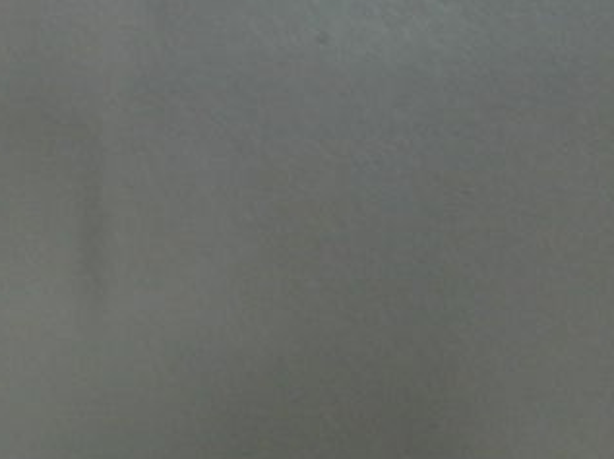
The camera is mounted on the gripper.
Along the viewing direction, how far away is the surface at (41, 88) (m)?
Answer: approximately 0.257 m
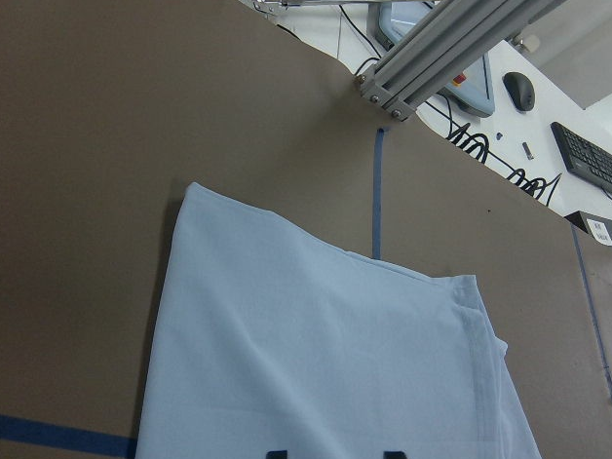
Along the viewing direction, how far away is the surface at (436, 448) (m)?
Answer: approximately 0.361 m
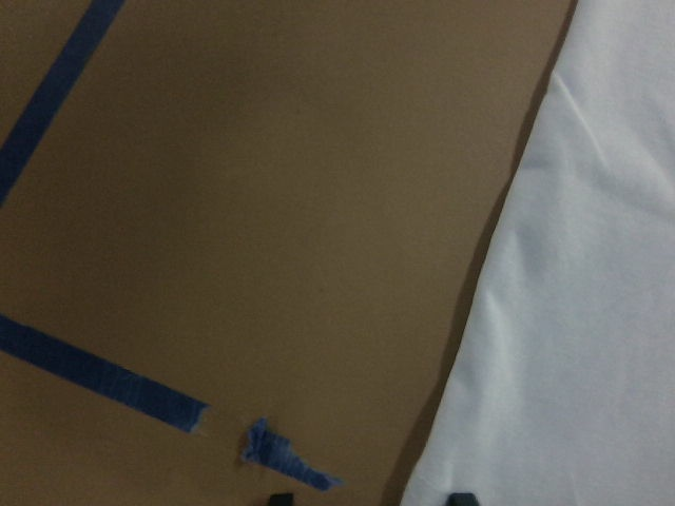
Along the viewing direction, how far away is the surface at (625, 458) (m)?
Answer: approximately 0.165 m
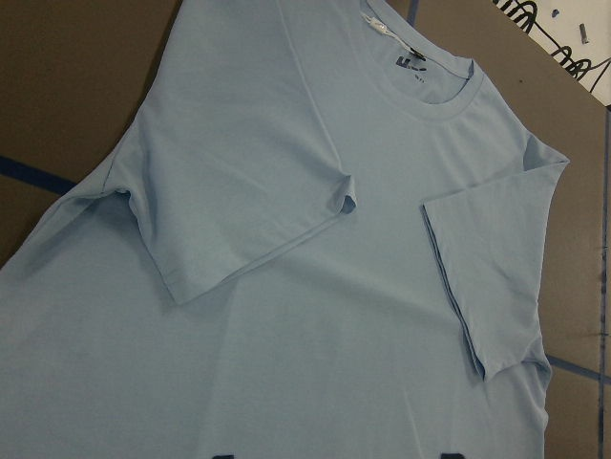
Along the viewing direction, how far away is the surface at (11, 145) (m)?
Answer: approximately 0.251 m
